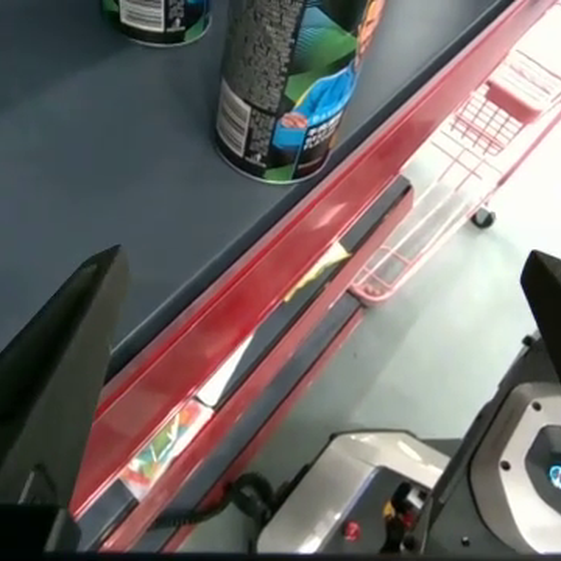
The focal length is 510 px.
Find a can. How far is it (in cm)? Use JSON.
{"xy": [296, 39], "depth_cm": 20.5}
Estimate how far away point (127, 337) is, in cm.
21.5
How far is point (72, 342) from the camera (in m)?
0.093
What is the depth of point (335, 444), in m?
0.975
